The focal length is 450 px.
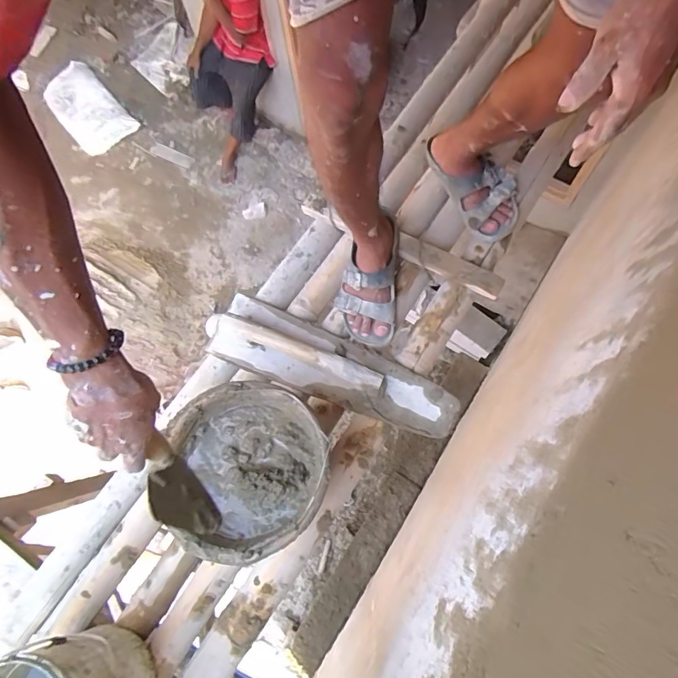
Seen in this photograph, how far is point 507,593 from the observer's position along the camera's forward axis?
21.27 inches

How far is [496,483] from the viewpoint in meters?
0.95

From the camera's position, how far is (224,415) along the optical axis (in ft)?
2.39

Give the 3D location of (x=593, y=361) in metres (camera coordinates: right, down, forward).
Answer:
(0.446, 0.041, 0.774)

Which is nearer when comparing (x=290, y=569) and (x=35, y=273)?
(x=35, y=273)

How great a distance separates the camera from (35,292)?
1.140ft

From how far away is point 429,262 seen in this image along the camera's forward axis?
89.7 cm

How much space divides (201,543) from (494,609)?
406mm

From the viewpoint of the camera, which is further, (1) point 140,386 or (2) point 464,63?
(2) point 464,63

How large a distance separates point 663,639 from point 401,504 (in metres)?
2.52

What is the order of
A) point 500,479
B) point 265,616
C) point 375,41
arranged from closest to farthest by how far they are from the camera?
point 375,41 → point 265,616 → point 500,479

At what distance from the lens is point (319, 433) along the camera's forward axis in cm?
65.3

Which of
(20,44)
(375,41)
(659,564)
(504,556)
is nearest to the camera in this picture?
(20,44)

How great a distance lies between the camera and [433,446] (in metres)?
2.75

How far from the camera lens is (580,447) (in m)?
0.60

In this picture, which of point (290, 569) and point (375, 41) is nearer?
point (375, 41)

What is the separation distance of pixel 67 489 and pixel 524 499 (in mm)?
1129

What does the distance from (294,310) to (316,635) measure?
2.33 meters

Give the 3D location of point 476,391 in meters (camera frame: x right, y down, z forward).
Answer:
(0.866, 0.335, 2.793)

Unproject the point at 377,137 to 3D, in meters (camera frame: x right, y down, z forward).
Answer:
(0.050, -0.254, 0.588)

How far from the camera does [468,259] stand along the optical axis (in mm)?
927

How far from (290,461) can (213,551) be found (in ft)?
0.54

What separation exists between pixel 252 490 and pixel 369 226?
46.0cm
